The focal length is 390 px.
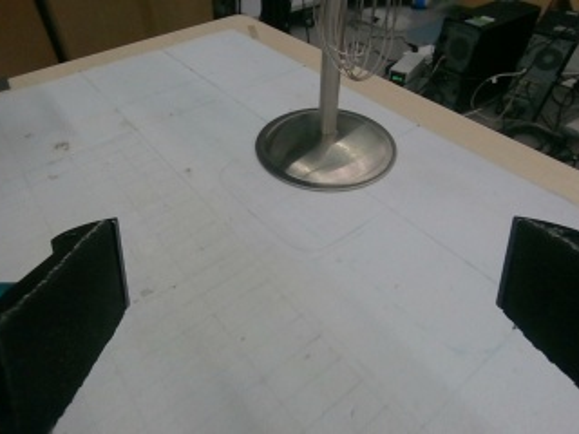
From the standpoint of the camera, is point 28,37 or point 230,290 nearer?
point 230,290

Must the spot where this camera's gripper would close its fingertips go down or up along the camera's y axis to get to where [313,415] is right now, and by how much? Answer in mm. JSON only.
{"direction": "down", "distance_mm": 108}

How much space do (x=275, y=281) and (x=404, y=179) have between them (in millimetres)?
166

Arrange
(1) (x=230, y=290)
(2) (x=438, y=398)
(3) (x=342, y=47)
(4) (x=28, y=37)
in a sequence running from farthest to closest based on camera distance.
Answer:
(4) (x=28, y=37), (3) (x=342, y=47), (1) (x=230, y=290), (2) (x=438, y=398)

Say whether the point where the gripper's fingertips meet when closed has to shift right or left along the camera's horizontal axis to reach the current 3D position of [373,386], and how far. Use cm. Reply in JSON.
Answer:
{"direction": "right", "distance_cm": 4.7}

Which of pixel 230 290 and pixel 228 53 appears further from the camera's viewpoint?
pixel 228 53

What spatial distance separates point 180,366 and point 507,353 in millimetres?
207

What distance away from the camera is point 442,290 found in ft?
0.944

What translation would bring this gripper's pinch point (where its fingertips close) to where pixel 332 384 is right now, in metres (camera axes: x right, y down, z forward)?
(0.023, 0.095, 0.127)

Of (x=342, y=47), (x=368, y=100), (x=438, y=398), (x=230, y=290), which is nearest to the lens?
(x=438, y=398)

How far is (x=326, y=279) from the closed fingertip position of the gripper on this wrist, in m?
0.188

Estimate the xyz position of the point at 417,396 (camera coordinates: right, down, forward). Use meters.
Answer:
(0.075, 0.106, 0.234)

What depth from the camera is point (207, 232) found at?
1.079ft

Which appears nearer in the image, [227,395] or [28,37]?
[227,395]

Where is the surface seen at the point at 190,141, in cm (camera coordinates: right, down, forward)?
(-10.8, -8.2, 42.4)

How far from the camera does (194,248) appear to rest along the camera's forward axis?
0.316 meters

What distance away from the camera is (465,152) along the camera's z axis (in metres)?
0.406

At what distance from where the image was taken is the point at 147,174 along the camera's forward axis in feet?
1.260

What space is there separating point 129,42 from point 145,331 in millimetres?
1847

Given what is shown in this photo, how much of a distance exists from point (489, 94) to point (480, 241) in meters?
1.528

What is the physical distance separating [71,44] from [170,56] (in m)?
1.368

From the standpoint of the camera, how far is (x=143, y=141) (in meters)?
0.424

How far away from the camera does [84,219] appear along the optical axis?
33.9 centimetres

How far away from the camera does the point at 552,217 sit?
0.338 metres

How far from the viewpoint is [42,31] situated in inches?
62.76

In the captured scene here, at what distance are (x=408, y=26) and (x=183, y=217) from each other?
2.356 m

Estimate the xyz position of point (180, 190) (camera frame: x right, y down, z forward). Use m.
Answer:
(-0.104, -0.025, 0.366)
